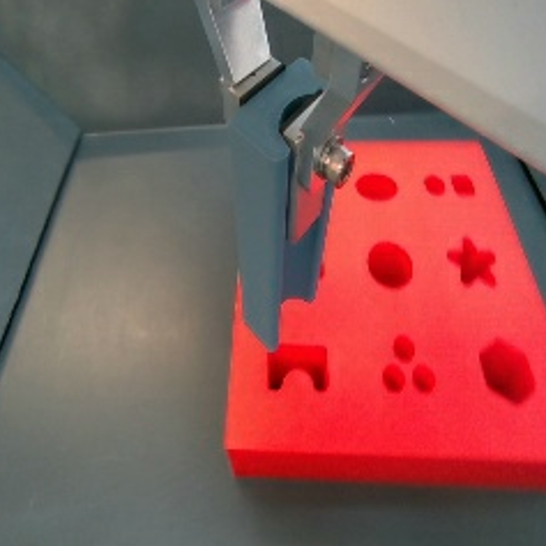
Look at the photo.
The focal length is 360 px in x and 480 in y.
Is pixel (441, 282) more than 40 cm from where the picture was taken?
nope
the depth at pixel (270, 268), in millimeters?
147 mm.
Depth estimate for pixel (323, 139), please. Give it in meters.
I'd say 0.111 m.
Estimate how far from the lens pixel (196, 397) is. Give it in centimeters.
Depth: 29.3 cm.
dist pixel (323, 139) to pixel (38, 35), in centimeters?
The distance is about 44.4 cm.
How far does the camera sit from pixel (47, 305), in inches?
13.3 in.
